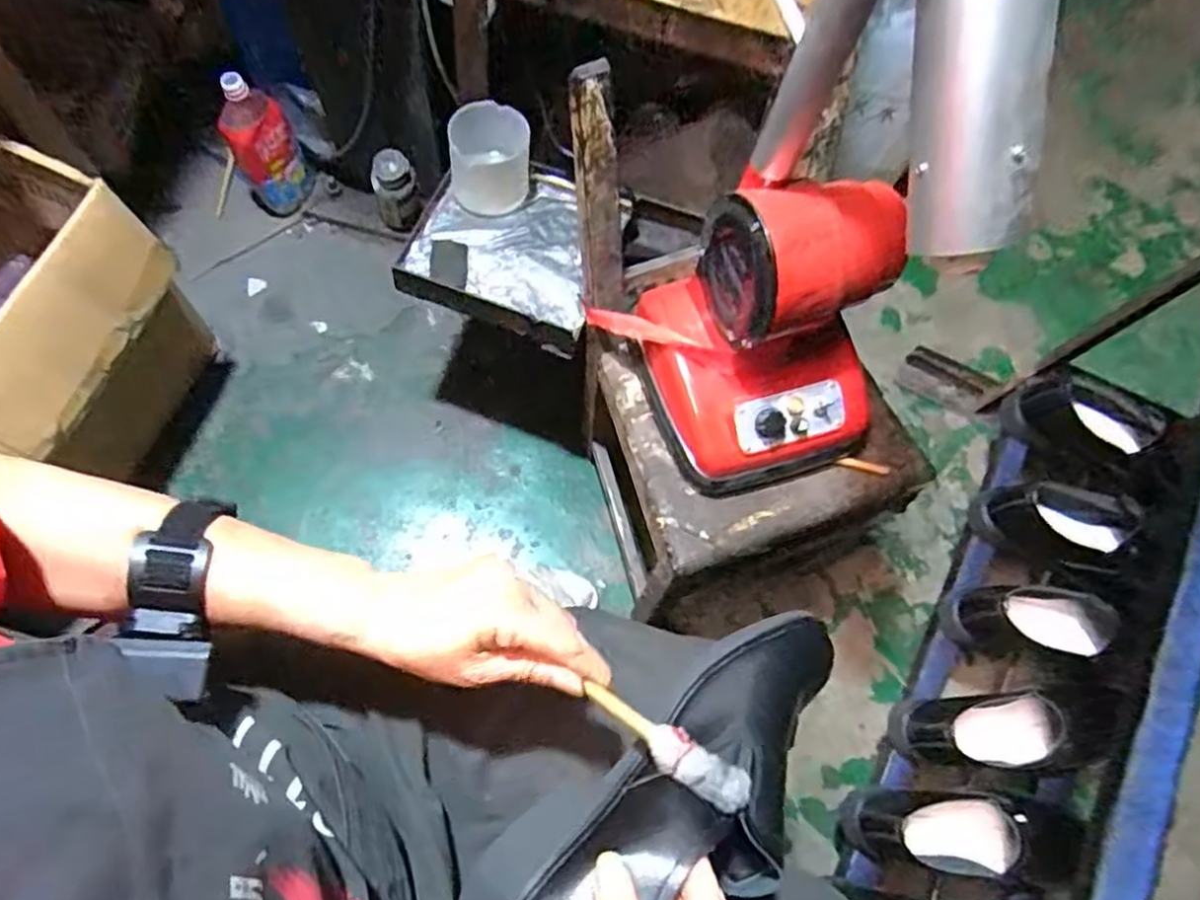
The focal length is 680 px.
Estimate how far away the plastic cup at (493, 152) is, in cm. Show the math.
Opposite edges: (488, 100), (488, 218)
Physical size across the line of sight ≈ 13.6 cm
Size in pixels = 218 - 100 = 118 px
Distance = focal length * physical size / size in pixels = 680 * 13.6 / 118 = 78.4 cm
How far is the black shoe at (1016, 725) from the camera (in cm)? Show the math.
Opposite edges: (888, 729), (1114, 729)
Physical size across the line of sight ≈ 25.4 cm
Size in pixels = 1114 - 888 = 226 px
Distance = focal length * physical size / size in pixels = 680 * 25.4 / 226 = 76.4 cm
